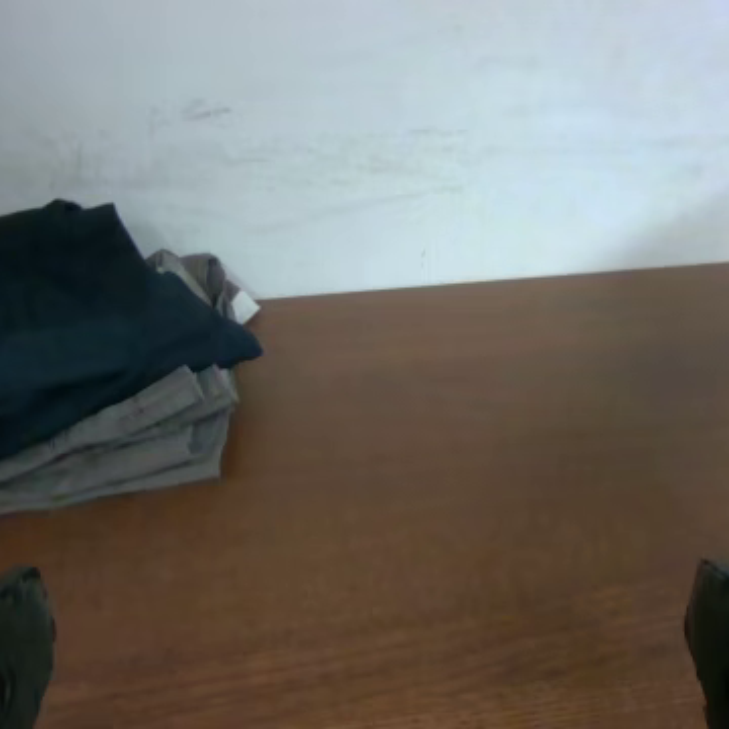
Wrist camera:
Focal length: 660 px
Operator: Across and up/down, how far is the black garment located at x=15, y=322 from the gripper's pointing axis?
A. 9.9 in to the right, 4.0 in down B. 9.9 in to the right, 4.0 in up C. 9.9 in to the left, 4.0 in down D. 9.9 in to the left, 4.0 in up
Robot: C
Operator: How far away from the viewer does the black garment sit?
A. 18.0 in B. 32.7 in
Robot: A
